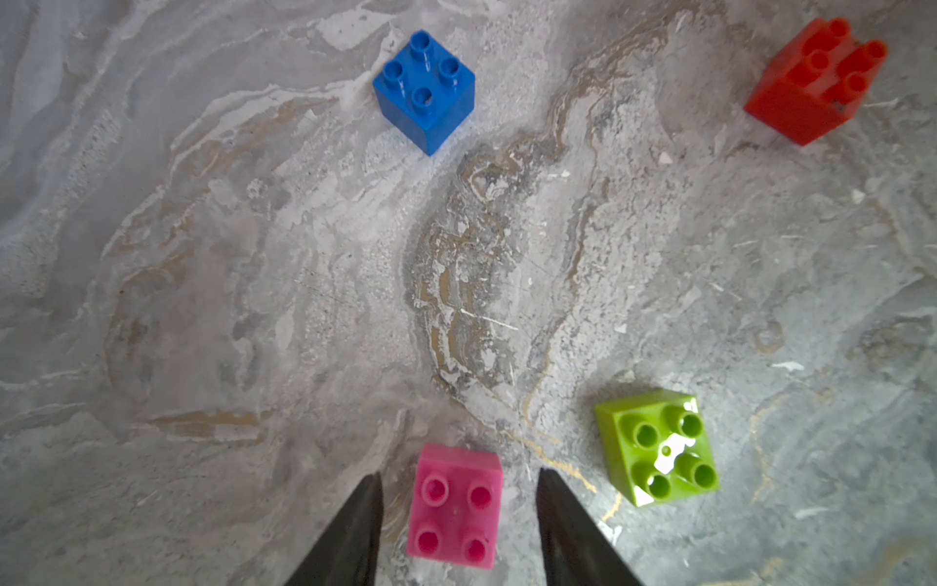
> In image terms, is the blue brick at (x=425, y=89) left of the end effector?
yes
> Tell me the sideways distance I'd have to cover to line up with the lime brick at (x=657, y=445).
7.0 cm right
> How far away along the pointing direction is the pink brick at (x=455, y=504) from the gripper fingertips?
1.2 cm
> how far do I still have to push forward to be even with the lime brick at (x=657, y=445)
1.9 cm
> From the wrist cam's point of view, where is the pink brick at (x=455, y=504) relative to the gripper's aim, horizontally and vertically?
0.2 cm left; 2.7 cm down
